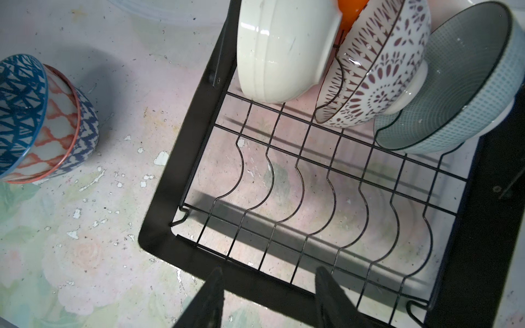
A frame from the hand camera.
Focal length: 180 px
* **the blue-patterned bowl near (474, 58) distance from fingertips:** 21.9 centimeters
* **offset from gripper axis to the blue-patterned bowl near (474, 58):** right: 16.5 centimeters, up: 9.7 centimeters
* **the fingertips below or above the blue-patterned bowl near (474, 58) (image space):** below
